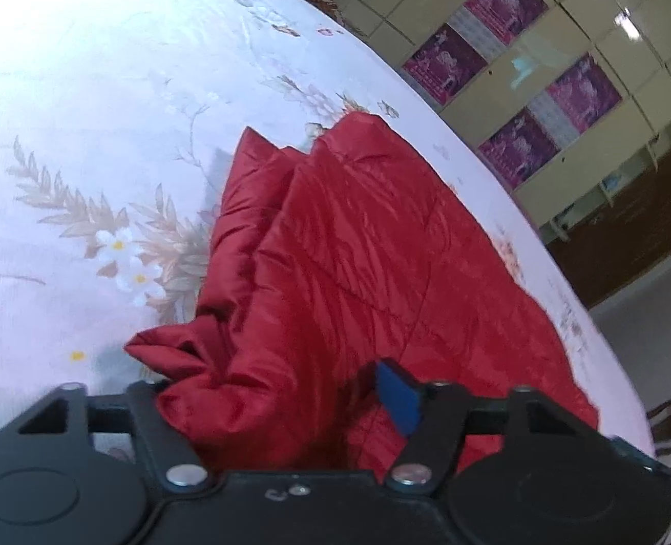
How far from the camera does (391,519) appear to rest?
54mm

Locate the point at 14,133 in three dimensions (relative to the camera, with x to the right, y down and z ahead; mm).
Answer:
(-143, -64, 116)

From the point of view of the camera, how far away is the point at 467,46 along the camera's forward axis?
194.9cm

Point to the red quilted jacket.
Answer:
[351,246]

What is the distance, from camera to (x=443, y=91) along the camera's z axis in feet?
7.08

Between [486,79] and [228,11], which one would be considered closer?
[228,11]

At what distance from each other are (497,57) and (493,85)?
18.7cm

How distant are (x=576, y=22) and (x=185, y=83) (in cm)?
251.6

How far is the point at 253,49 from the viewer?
33.1 cm

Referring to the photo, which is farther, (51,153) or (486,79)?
(486,79)

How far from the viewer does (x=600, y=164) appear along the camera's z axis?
199.9 cm

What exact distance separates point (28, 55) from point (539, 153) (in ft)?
8.53

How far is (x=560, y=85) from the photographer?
1.85 metres

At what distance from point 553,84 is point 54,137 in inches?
100.52

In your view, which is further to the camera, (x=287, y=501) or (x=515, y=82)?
(x=515, y=82)

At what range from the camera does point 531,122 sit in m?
2.06

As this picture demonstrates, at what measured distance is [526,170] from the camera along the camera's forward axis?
7.331ft

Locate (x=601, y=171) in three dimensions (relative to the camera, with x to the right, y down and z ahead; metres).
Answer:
(1.806, -0.669, 2.022)
